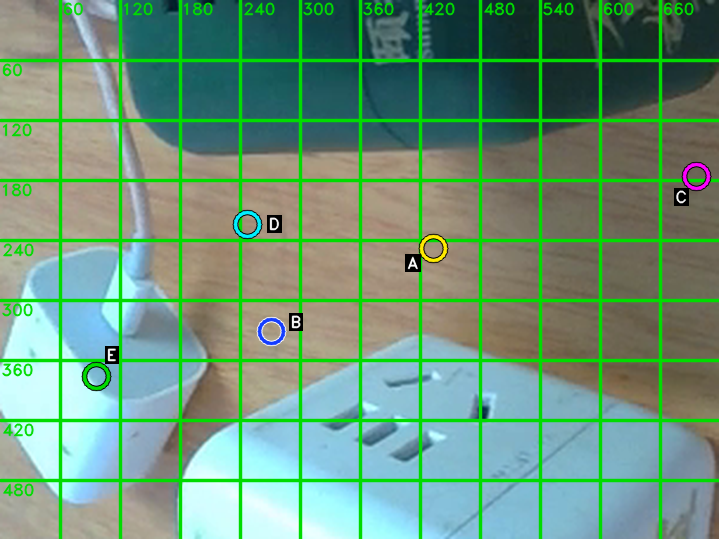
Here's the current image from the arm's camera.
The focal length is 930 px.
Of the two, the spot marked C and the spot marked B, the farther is the spot marked B.
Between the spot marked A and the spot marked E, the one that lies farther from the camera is the spot marked E.
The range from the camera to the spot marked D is 20.1 centimetres.
